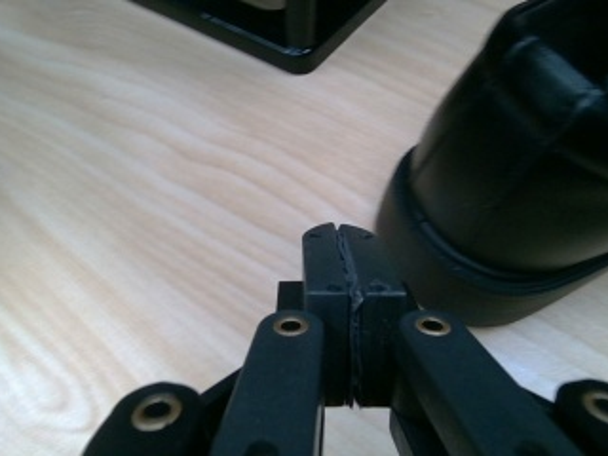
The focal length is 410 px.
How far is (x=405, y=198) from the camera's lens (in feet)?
0.525

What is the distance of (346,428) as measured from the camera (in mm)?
147

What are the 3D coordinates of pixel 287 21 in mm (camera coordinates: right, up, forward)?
(-9, 115, 230)

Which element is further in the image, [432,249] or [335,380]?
[432,249]

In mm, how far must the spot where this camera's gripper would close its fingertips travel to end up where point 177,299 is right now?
88

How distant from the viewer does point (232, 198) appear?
197mm

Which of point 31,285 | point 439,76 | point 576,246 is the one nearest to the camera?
point 576,246

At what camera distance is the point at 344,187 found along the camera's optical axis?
0.201 m

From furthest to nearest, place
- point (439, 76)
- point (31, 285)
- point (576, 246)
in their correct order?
point (439, 76) → point (31, 285) → point (576, 246)

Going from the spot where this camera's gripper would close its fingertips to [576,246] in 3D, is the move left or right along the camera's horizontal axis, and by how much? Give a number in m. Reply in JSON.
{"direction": "right", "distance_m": 0.073}

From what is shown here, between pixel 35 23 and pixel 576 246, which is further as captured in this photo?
pixel 35 23

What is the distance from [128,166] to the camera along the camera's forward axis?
0.207m

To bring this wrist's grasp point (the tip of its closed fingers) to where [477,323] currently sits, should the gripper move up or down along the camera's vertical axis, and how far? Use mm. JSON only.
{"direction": "down", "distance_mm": 31}

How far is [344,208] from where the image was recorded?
0.195 m

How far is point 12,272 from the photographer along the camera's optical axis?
0.177 meters

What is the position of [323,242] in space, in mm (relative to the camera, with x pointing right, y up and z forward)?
(5, -4, 106)

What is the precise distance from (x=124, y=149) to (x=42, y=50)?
107mm

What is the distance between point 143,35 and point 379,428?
26.1cm

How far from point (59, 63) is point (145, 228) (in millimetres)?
139

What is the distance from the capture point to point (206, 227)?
18.9 centimetres

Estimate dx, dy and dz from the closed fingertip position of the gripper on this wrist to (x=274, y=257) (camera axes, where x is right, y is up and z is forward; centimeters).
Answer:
(-2.2, -0.6, 6.9)

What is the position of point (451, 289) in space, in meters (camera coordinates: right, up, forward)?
(0.054, -0.022, 0.150)

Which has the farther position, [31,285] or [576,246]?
[31,285]

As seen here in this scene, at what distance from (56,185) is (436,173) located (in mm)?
177

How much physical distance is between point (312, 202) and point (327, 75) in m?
0.091

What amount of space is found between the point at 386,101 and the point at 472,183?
119 mm

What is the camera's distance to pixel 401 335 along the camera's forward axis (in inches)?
2.73
